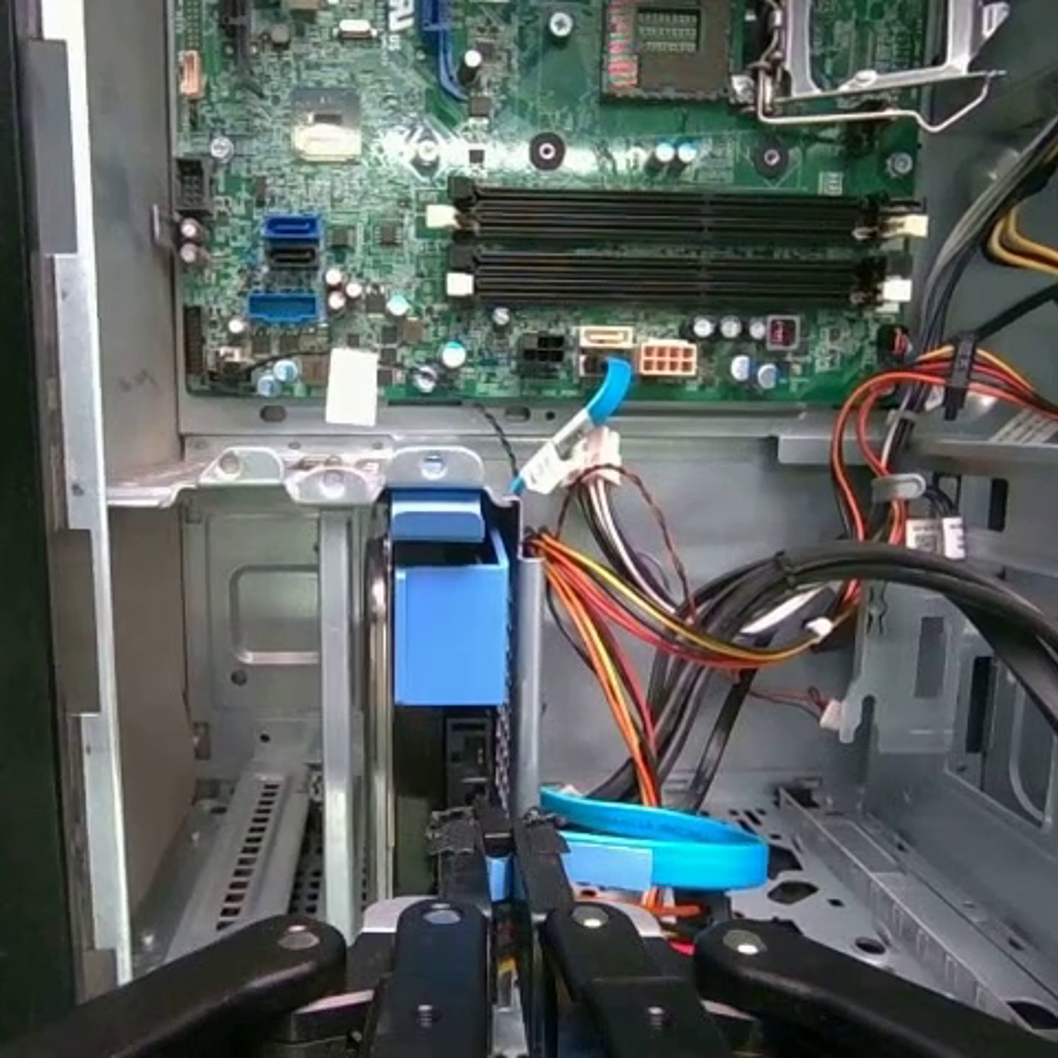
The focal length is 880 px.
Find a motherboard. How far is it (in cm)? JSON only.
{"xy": [492, 197], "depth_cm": 28.0}
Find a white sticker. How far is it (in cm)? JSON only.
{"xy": [351, 391], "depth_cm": 24.0}
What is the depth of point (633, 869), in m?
0.169
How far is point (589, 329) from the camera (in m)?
0.285
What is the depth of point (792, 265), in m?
0.286
